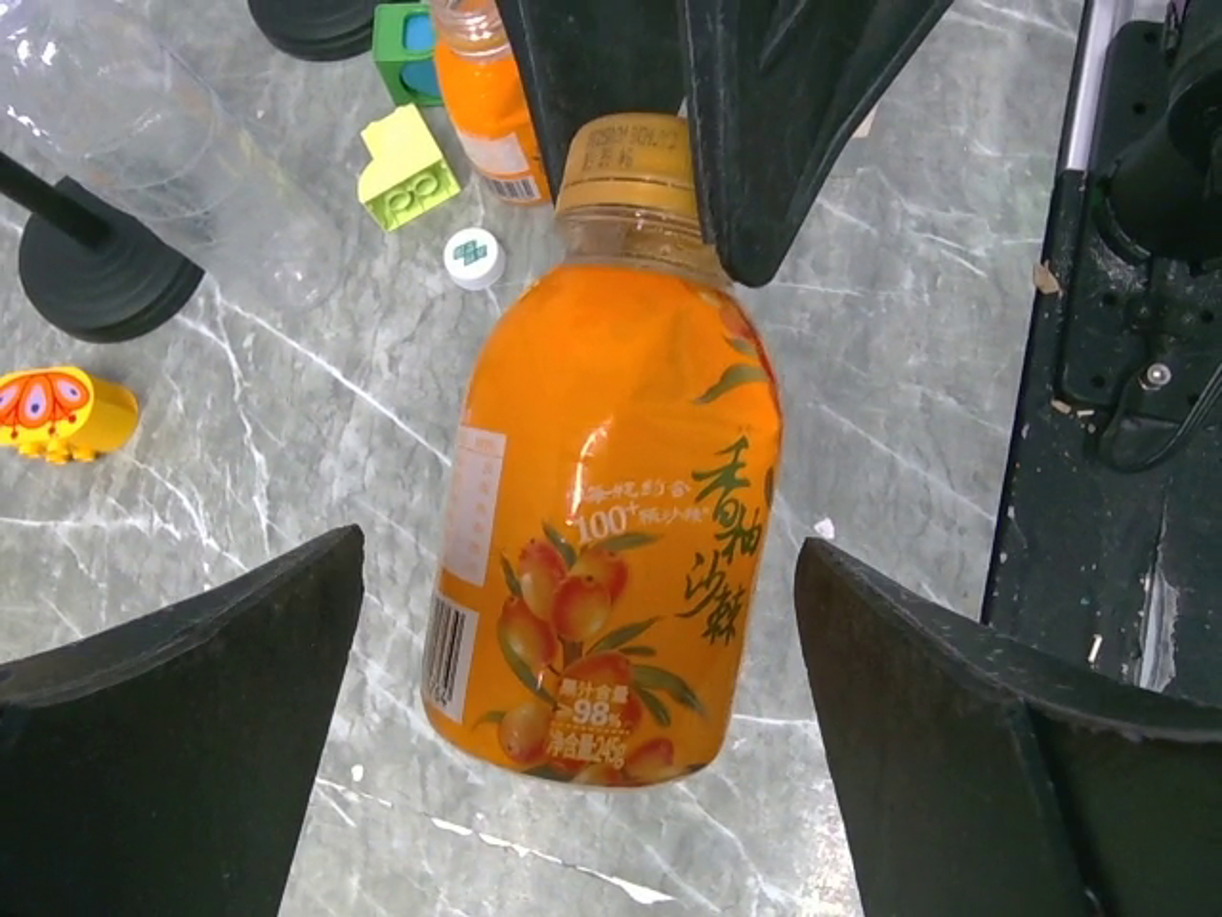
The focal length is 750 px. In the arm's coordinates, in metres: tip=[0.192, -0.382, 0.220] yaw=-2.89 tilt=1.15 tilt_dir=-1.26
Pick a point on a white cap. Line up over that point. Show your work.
White cap: at (472, 256)
Spot straight below the gripper: (578, 552)
Offset right in the image ≈ -0.089 m
Offset up in the image ≈ 0.179 m
Image right, in the arm's axes = (cos(yaw), sin(yaw)) = (cos(-2.89), sin(-2.89)) = (-0.969, -0.249)
Image up, in the arm's axes = (-sin(yaw), cos(yaw)) = (0.249, -0.969)
Move = offset right · image right + offset up · image up = -0.089 · (-0.969, -0.249) + 0.179 · (0.249, -0.969) = (0.131, -0.151) m
New position = tip + move = (0.192, -0.382) + (0.131, -0.151) = (0.323, -0.533) m
Distance to move = √(0.131² + (-0.151)²) = 0.200 m
Already lined up (within 0.02 m)? 0.200 ≥ 0.02, so no
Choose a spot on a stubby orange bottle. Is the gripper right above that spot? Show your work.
Stubby orange bottle: at (617, 449)
Spot straight below the gripper: (578, 552)
Offset right in the image ≈ 0.013 m
Offset up in the image ≈ 0.010 m
Image right, in the arm's axes = (cos(yaw), sin(yaw)) = (cos(-2.89), sin(-2.89)) = (-0.969, -0.249)
Image up, in the arm's axes = (-sin(yaw), cos(yaw)) = (0.249, -0.969)
Move = offset right · image right + offset up · image up = 0.013 · (-0.969, -0.249) + 0.010 · (0.249, -0.969) = (-0.010, -0.013) m
New position = tip + move = (0.192, -0.382) + (-0.010, -0.013) = (0.182, -0.395) m
Distance to move = √((-0.010)² + (-0.013)²) = 0.016 m
Lined up (within 0.02 m)? 0.016 < 0.02, so yes
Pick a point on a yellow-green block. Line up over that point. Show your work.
Yellow-green block: at (409, 180)
Spot straight below the gripper: (578, 552)
Offset right in the image ≈ -0.122 m
Offset up in the image ≈ 0.218 m
Image right, in the arm's axes = (cos(yaw), sin(yaw)) = (cos(-2.89), sin(-2.89)) = (-0.969, -0.249)
Image up, in the arm's axes = (-sin(yaw), cos(yaw)) = (0.249, -0.969)
Move = offset right · image right + offset up · image up = -0.122 · (-0.969, -0.249) + 0.218 · (0.249, -0.969) = (0.172, -0.181) m
New position = tip + move = (0.192, -0.382) + (0.172, -0.181) = (0.364, -0.563) m
Distance to move = √(0.172² + (-0.181)²) = 0.250 m
Already lined up (within 0.02 m)? 0.250 ≥ 0.02, so no
